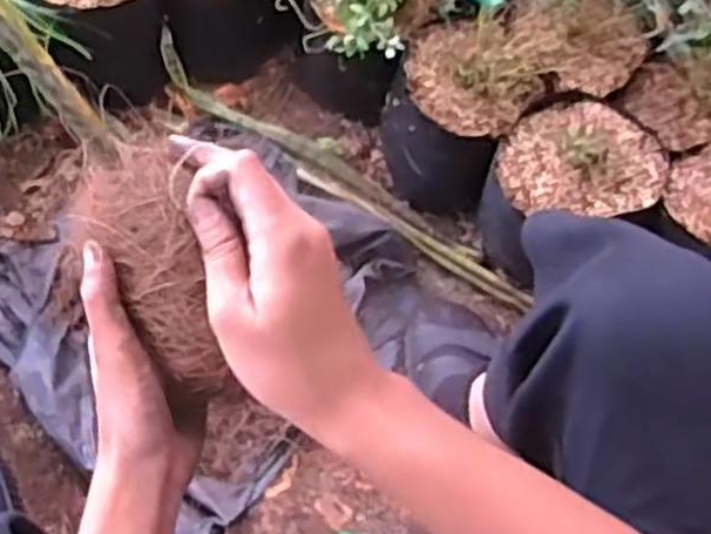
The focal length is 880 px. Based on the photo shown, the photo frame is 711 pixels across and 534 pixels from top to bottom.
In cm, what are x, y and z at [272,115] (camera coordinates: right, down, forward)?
(-10.2, -18.5, 105.6)

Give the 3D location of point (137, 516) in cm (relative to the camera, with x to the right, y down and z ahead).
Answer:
(-9.9, 11.2, 39.8)

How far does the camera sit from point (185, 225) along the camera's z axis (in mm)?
393

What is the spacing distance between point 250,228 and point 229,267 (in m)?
0.020

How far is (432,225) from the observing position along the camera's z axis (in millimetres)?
1028

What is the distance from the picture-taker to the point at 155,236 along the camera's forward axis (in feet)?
1.278

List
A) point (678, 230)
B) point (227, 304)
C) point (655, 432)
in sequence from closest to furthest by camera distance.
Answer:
1. point (227, 304)
2. point (655, 432)
3. point (678, 230)

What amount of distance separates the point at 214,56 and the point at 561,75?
0.434 metres

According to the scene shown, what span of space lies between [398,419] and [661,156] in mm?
592

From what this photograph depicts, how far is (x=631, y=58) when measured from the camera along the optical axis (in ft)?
3.125

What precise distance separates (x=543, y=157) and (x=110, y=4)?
1.595 feet

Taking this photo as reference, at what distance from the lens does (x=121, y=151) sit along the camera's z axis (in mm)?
416

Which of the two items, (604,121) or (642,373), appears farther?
(604,121)

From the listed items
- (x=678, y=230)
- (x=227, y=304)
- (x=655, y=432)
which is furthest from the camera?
(x=678, y=230)

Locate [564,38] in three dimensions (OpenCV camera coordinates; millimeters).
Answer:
(210, -237, 934)

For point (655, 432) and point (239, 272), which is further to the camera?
point (655, 432)

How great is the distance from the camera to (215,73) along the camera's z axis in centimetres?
112.4

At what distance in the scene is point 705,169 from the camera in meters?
0.861

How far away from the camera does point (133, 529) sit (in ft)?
1.298

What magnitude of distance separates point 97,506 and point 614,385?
0.256 metres

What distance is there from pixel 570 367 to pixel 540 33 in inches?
21.42

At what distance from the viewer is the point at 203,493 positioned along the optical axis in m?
0.837

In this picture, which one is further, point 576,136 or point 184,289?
point 576,136
